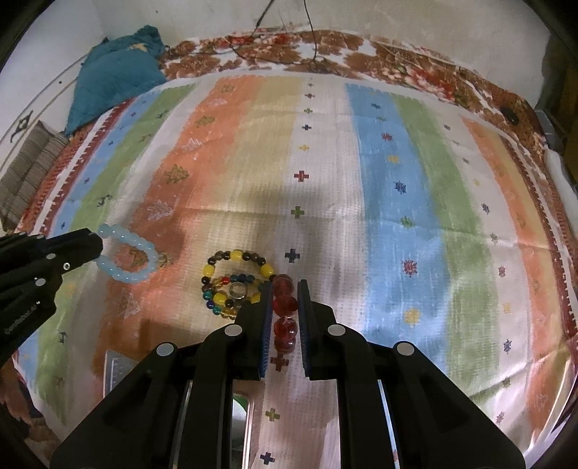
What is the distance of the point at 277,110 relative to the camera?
36.6cm

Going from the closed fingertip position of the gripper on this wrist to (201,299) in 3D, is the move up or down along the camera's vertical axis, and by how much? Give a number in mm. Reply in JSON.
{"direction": "down", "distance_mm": 32}

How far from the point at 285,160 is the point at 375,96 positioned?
1.015 ft

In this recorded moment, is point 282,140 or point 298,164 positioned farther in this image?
point 282,140

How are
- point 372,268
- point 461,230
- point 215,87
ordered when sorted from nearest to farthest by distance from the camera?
point 372,268
point 461,230
point 215,87

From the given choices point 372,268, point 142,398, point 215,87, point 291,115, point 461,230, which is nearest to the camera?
point 142,398

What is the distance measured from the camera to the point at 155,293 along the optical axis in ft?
0.713

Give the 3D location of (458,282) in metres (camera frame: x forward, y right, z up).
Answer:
(0.217, 0.215, -0.059)

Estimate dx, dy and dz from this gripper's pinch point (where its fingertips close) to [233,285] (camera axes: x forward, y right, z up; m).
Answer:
(0.096, -0.059, -0.016)

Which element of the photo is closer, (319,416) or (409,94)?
(319,416)

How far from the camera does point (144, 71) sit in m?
0.434

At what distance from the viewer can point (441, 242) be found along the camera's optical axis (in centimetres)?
24.2

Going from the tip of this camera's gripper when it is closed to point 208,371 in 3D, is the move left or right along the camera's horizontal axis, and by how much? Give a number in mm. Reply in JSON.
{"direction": "left", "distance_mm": 26}

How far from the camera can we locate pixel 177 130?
35.2 centimetres

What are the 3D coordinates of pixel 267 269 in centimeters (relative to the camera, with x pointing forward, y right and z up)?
(23.3, -2.2, -3.5)

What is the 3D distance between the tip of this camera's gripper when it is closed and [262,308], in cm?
3.8

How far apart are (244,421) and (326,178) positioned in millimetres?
301

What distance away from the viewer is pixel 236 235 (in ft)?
0.834

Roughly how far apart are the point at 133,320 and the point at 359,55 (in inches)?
32.42

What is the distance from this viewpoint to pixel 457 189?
28.4 cm

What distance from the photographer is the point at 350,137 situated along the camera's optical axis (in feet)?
1.081

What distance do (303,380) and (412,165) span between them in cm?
33.4

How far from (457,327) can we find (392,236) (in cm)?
14.4

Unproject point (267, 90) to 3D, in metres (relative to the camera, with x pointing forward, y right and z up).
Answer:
(0.404, -0.045, 0.313)

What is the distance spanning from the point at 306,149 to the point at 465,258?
0.921ft

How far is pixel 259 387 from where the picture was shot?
17.6cm

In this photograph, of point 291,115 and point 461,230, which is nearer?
point 461,230
